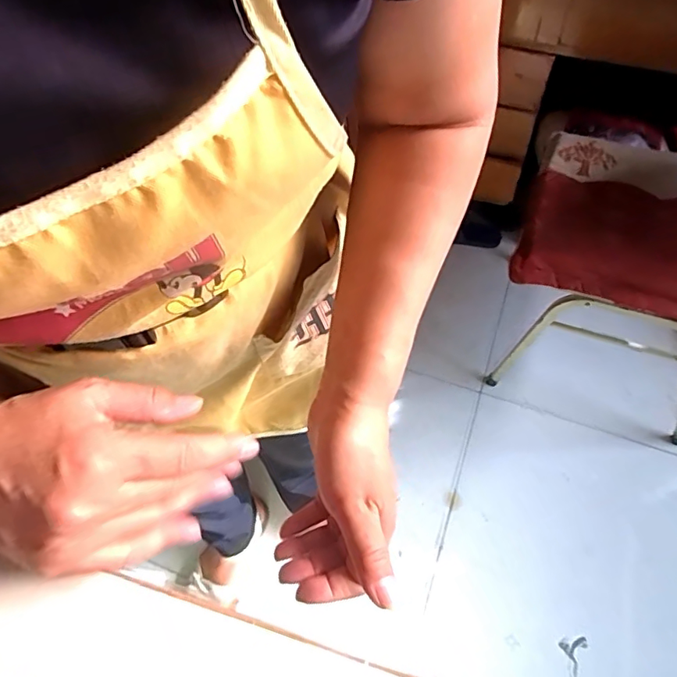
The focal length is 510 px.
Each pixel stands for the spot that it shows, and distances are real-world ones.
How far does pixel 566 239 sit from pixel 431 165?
753mm

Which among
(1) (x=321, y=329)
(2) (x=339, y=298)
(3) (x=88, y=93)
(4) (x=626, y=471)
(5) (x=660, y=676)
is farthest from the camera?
(4) (x=626, y=471)

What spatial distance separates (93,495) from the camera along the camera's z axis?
259 mm

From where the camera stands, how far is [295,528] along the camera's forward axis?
39.0 cm

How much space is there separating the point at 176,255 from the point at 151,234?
0.021 metres

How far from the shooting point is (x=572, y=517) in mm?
1143

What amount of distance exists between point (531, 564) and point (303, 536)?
34.83 inches

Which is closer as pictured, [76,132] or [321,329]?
[76,132]

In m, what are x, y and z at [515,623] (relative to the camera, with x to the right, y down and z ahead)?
(0.346, 0.548, 1.025)

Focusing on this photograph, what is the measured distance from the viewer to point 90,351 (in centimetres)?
31.0

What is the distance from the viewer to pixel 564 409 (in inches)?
50.40

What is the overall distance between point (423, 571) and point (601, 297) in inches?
25.47

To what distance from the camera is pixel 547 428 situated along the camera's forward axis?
1240mm

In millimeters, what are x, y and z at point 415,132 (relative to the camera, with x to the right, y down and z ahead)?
(47, -127, 303)

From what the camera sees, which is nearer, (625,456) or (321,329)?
(321,329)

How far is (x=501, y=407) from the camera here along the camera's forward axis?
1.266 metres

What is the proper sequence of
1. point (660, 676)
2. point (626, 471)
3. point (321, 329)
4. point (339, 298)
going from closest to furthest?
1. point (339, 298)
2. point (321, 329)
3. point (660, 676)
4. point (626, 471)

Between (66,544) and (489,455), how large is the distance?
107.4 cm

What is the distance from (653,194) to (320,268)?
0.899 m

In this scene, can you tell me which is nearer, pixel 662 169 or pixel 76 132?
pixel 76 132

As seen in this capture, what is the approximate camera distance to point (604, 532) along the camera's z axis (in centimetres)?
112.9

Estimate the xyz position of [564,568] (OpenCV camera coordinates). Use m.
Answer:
(0.475, 0.478, 1.092)

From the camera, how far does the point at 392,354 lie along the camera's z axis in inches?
13.15
